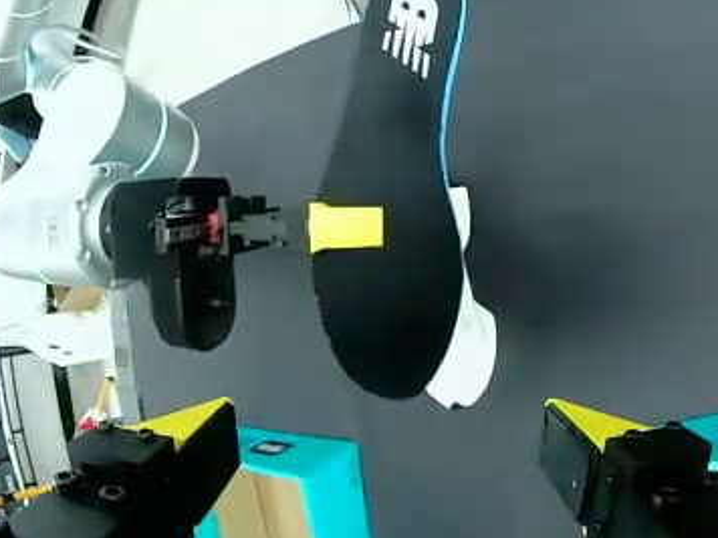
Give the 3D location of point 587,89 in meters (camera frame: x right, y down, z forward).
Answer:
(0.294, -0.231, 0.459)

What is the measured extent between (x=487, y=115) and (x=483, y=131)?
0.024 meters

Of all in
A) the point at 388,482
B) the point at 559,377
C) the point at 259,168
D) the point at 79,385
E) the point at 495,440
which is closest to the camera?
the point at 559,377

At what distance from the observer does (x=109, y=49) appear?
2518mm

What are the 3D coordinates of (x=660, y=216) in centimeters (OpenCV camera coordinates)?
(36.1, -5.9, 41.7)

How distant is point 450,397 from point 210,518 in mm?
605

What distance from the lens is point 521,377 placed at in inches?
19.44

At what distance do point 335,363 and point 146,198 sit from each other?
1.398ft

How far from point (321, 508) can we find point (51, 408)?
9.751 feet

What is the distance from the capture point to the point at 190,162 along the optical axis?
43.2 cm

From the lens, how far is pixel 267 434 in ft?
2.145

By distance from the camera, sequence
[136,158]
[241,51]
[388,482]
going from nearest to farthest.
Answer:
[136,158] < [388,482] < [241,51]

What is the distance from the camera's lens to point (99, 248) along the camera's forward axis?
0.262m

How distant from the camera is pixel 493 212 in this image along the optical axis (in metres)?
0.518

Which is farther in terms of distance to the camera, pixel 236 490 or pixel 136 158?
pixel 236 490

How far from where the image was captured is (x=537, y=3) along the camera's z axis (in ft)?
1.594

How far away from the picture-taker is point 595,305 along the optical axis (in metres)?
0.454

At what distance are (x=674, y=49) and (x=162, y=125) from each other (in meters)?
0.636

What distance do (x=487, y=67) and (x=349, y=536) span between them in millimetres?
697

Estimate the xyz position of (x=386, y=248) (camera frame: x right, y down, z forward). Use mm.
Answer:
(15, -11, 235)

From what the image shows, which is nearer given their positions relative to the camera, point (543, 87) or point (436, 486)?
point (543, 87)

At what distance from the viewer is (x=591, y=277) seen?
458 mm

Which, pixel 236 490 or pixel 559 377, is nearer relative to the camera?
pixel 559 377
